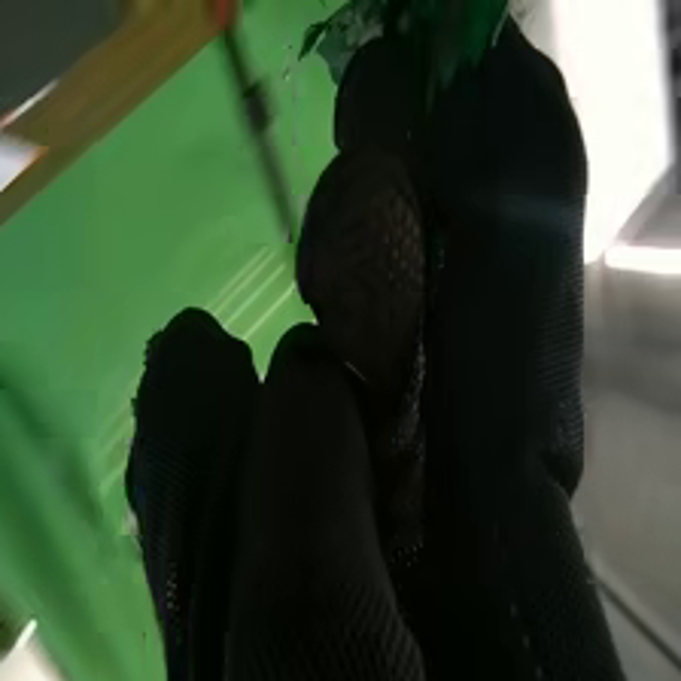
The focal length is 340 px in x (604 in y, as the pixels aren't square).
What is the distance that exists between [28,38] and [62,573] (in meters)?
1.32

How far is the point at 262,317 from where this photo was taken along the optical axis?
124.4 cm

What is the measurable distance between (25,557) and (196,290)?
0.71 m

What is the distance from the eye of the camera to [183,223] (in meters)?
1.15

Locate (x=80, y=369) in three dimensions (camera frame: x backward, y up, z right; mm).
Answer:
(-1121, -58, -868)

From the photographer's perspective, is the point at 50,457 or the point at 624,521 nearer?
the point at 50,457

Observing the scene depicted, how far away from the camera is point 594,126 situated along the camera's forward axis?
8.065ft

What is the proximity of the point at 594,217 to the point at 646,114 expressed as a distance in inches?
22.77

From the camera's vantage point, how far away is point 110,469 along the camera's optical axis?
117.4cm

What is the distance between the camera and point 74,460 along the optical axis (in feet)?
3.72

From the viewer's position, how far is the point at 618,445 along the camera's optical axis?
2762 millimetres

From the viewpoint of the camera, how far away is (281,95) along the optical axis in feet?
3.72

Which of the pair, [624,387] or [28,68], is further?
[624,387]

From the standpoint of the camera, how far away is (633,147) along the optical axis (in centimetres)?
255.3

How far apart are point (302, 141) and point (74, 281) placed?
0.78 meters

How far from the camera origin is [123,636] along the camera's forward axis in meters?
1.22

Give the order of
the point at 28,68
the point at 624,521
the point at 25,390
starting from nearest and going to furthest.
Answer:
the point at 28,68 < the point at 25,390 < the point at 624,521

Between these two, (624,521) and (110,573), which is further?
(624,521)

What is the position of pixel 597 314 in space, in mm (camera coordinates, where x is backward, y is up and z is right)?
(-2835, 109, 2111)

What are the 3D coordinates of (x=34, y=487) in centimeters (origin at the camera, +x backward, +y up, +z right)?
(-109.6, -27.2, -99.4)

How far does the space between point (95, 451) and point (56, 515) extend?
0.522 feet

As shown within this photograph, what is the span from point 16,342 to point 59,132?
1093mm

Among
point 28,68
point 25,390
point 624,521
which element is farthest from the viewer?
point 624,521
